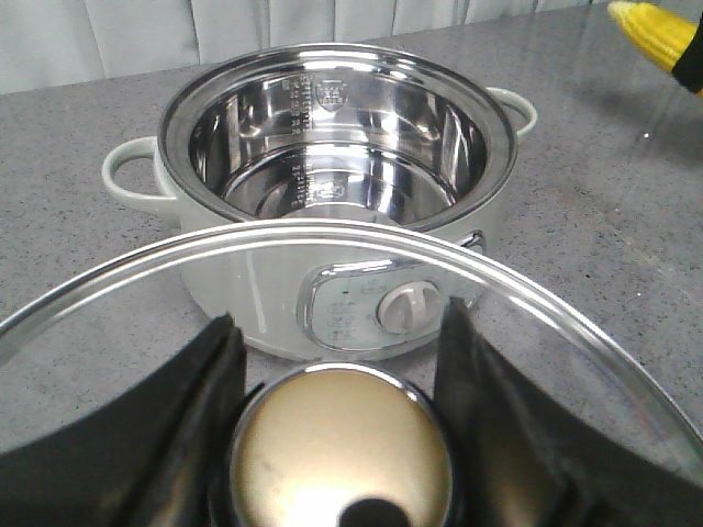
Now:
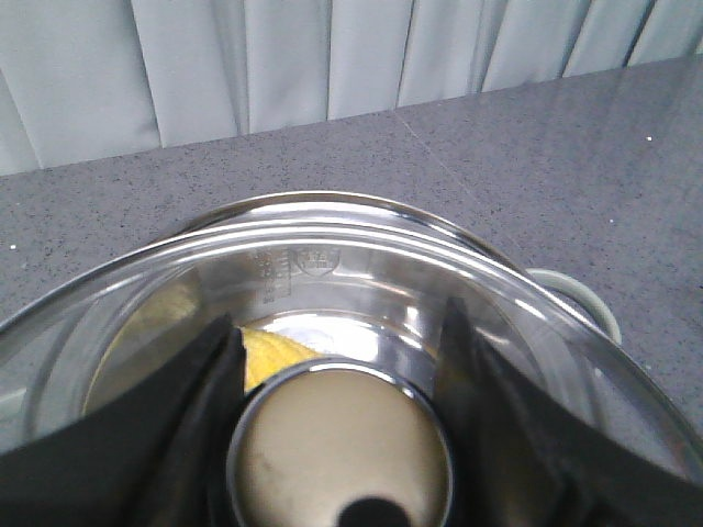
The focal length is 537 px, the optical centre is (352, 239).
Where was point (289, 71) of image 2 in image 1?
[302, 0]
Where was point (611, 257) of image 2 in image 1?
[562, 131]
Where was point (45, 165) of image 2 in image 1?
[110, 75]
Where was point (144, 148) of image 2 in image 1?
[186, 64]
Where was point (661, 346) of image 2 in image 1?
[595, 182]
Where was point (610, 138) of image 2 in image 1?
[571, 54]
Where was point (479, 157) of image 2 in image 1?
[460, 68]
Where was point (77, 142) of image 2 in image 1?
[135, 56]
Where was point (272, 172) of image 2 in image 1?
hidden
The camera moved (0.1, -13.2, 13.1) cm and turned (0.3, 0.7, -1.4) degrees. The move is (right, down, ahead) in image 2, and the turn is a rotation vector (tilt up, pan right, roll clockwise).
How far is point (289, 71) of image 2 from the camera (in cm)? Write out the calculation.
Match in image 1: (302, 0)
Lens distortion: small
With the camera's turn undone = (302, 0) rotated by (-0.3, -0.7, 1.4) degrees = (301, 2)
Disparity in y = 2 - 71 = -69 px
Pixels from centre = 2 - 239 = -237 px
Depth = (focal length × move down - pixels from centre × move ahead) / disparity = (537 × (-13.2) - (-237) × 13.1) / (-69) = (-7088.4 - (-3104.7)) / (-69) = -3983.7 / (-69) = 57.7 cm
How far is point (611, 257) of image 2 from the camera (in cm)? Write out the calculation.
Match in image 1: (562, 131)
Lens distortion: small
With the camera's turn undone = (562, 131) rotated by (-0.3, -0.7, 1.4) degrees = (557, 139)
Disparity in y = 139 - 257 = -118 px
Pixels from centre = 139 - 239 = -100 px
Depth = (focal length × move down - pixels from centre × move ahead) / disparity = (537 × (-13.2) - (-100) × 13.1) / (-118) = (-7088.4 - (-1310)) / (-118) = -5778.4 / (-118) = 49.0 cm
